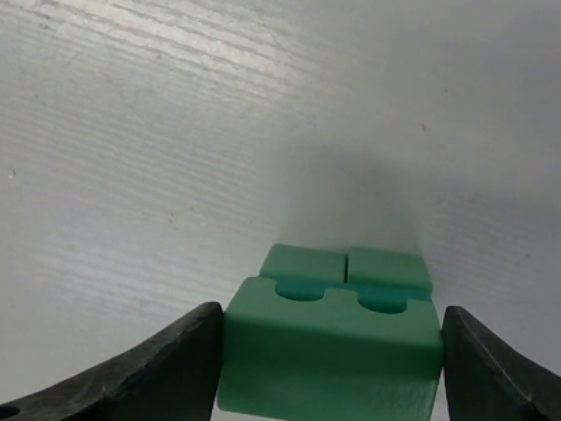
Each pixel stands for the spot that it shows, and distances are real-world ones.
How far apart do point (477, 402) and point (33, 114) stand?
0.187 m

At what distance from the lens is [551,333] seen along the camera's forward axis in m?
0.209

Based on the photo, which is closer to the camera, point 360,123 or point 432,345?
point 432,345

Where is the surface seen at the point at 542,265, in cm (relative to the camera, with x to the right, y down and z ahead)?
(10.3, 2.1, 20.3)

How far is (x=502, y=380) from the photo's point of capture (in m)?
0.086

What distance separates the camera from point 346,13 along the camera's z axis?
191mm

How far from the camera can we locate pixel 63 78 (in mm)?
211

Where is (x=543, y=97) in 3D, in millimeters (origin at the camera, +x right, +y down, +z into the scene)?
(95, -41, 188)

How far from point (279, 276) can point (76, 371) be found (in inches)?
4.62

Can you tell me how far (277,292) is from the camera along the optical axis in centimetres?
16.4

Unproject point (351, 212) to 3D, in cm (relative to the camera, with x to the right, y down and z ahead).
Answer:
(2.7, 0.1, 20.8)

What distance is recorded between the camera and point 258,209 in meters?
0.213

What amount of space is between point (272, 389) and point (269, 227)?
81 mm

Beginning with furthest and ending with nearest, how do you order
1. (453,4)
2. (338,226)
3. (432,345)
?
(338,226) > (453,4) > (432,345)

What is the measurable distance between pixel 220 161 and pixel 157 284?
0.058m

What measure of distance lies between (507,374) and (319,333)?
5.9cm

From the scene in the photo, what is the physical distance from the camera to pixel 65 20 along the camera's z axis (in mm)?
205

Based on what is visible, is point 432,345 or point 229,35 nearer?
point 432,345

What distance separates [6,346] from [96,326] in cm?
4.2

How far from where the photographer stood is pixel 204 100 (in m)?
0.206

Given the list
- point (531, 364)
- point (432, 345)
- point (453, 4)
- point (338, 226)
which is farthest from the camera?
point (338, 226)

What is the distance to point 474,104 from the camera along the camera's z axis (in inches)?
7.56

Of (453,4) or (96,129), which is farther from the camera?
(96,129)
